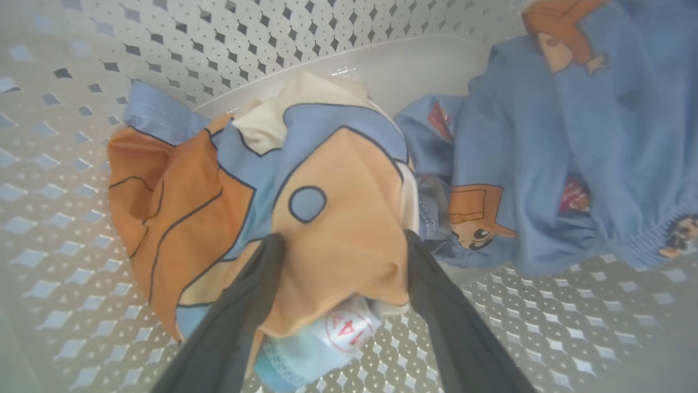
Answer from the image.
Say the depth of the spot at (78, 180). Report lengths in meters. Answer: 0.12 meters
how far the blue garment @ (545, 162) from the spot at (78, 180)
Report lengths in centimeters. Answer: 20 centimeters
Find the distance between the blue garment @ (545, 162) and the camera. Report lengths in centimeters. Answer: 10 centimeters
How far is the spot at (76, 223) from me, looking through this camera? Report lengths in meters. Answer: 0.11 meters
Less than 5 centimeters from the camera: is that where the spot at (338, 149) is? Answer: no
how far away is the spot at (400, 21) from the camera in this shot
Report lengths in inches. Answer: 6 inches
